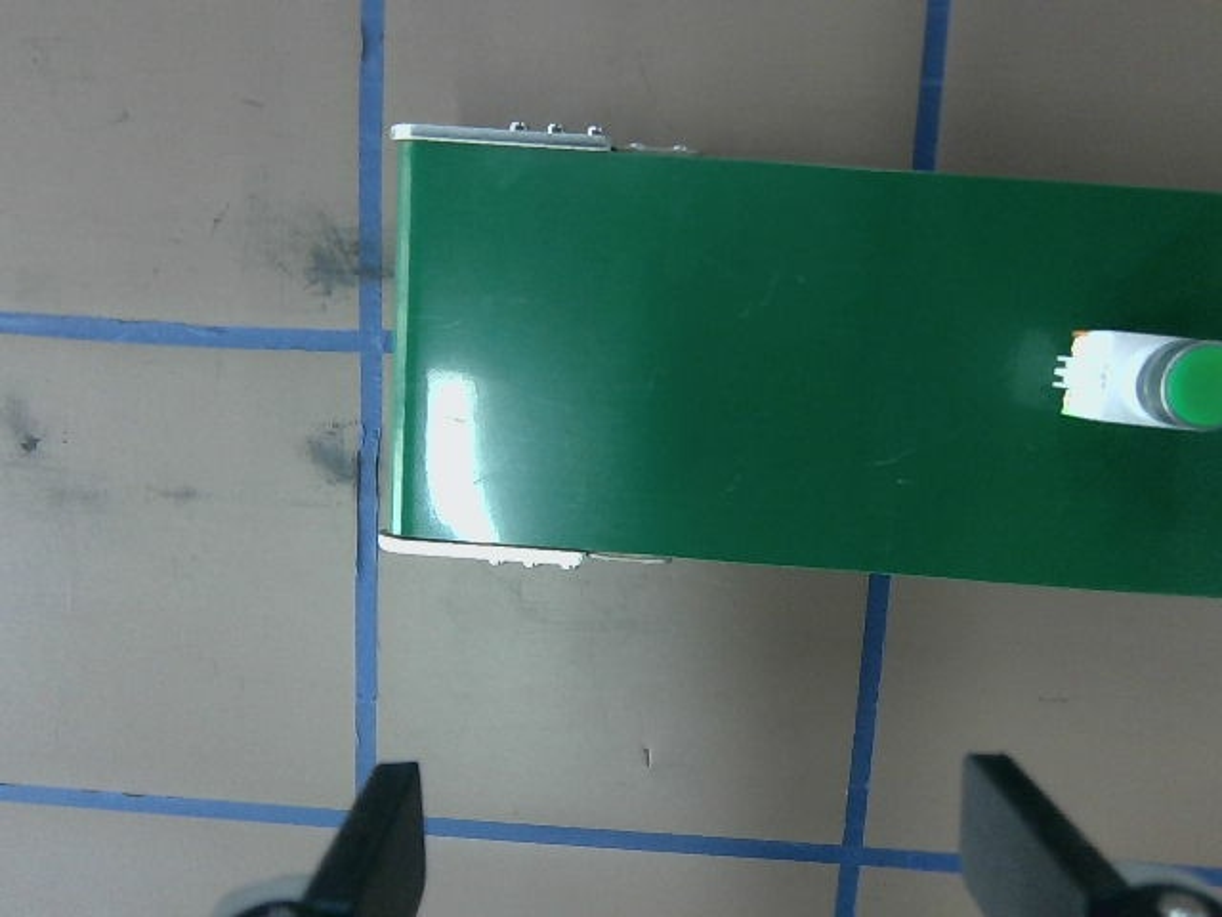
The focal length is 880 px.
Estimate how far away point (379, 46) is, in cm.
38.4
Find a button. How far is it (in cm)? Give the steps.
Location: (1146, 379)
Edges: (1135, 424), (1143, 335)
Span in the image = sqrt((1143 - 1135)^2 + (424 - 335)^2) = 89 px
Actual span ≈ 3.0 cm
Depth = focal length * actual span / span in the image = 880 * 3.0 / 89 = 29.7 cm
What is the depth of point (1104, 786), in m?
0.422
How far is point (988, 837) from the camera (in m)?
0.135
